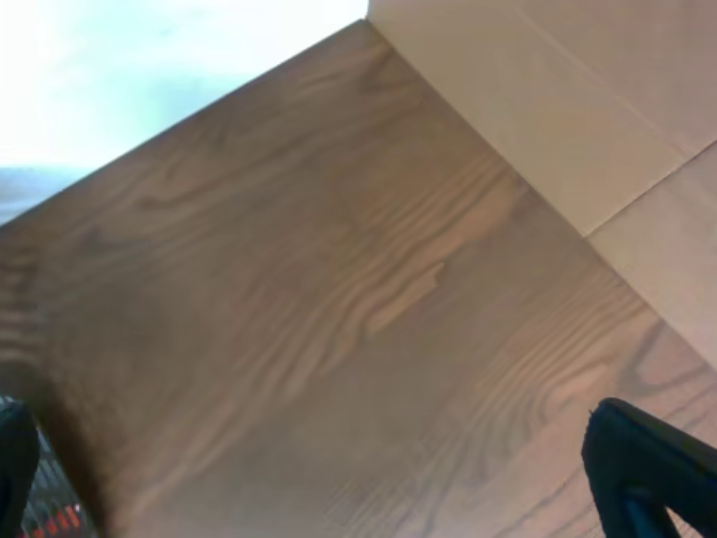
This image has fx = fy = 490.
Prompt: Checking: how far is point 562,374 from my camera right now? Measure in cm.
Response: The distance between the camera and point 562,374 comes out to 53.2 cm.

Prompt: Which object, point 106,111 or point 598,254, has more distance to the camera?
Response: Of the two, point 106,111 and point 598,254, the farther is point 598,254.

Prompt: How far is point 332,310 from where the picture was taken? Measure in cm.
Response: Seen from the camera, point 332,310 lies at a depth of 53.2 cm.

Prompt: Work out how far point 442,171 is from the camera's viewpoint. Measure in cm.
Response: The z-distance from the camera to point 442,171 is 60.4 cm.

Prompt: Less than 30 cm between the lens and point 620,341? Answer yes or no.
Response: no

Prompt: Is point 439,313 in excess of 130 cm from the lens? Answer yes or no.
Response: no

